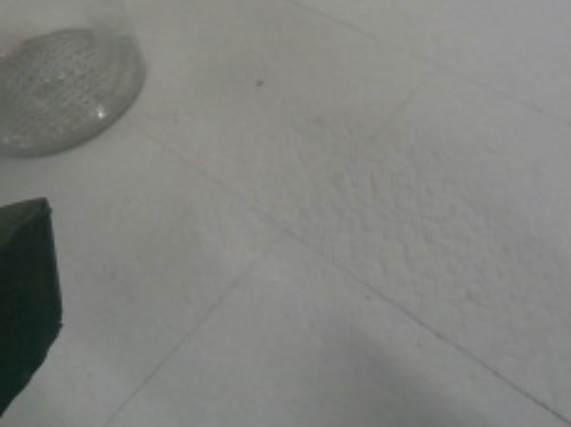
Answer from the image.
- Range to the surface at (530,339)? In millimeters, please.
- The estimated depth of the surface at (530,339) from the camera is 148 mm.
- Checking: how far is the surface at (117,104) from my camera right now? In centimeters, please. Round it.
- The estimated depth of the surface at (117,104) from the camera is 20 cm.
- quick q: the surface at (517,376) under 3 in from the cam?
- Nope
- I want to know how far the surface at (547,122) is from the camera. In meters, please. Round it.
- Looking through the camera, the surface at (547,122) is about 0.19 m away.
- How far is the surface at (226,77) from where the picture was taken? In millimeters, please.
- The camera sees the surface at (226,77) at a depth of 208 mm.
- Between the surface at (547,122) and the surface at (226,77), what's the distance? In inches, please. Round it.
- The vector from the surface at (547,122) to the surface at (226,77) has a length of 5 in.
